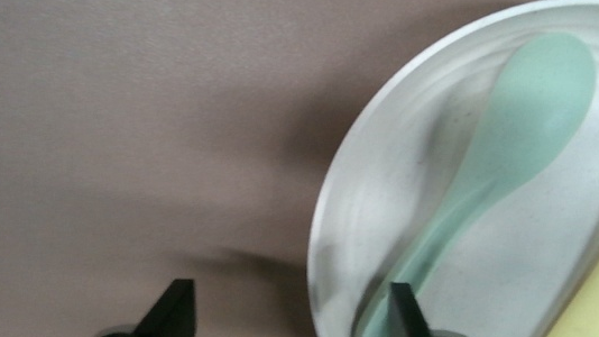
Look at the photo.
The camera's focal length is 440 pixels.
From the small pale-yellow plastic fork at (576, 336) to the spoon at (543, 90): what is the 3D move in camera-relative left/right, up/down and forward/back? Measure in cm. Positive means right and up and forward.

(-2.4, 10.5, -1.8)

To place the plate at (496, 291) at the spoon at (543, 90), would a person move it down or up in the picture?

up

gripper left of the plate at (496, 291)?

yes

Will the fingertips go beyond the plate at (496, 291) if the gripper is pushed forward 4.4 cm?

yes

